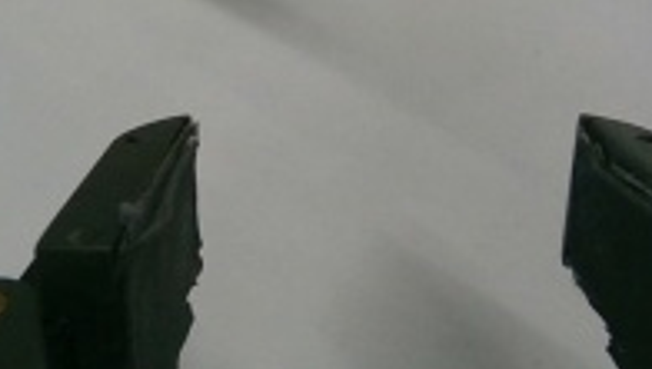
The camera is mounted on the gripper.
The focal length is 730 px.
Seen from the camera, the spot at pixel (637, 344) lies at a depth of 84 mm.
Measured from the camera, the spot at pixel (340, 287) is 141 mm away.
The spot at pixel (637, 344) and the spot at pixel (324, 237) are 72 mm apart.
The spot at pixel (257, 161) is at a depth of 157 mm.
The spot at pixel (311, 334) has a depth from the camera of 136 mm.
From the camera's viewpoint, the closer of the spot at pixel (324, 237) and the spot at pixel (91, 257) is the spot at pixel (91, 257).
A string stretched from the spot at pixel (311, 334) to the spot at pixel (257, 161) would measure 40 mm.
